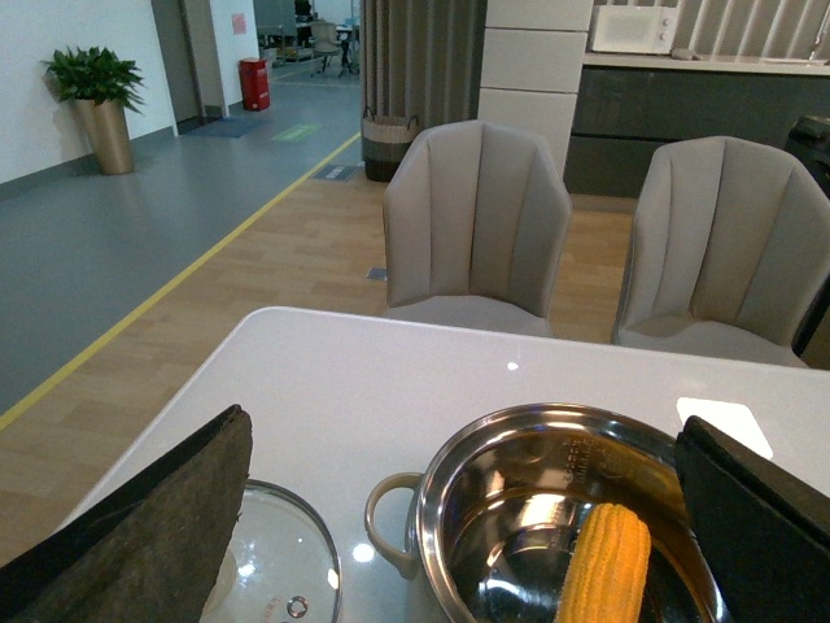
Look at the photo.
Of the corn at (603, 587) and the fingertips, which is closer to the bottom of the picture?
the corn at (603, 587)
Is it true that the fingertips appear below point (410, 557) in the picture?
no
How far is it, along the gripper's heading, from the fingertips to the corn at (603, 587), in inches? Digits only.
3.9
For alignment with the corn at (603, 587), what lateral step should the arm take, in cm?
right by 9.9
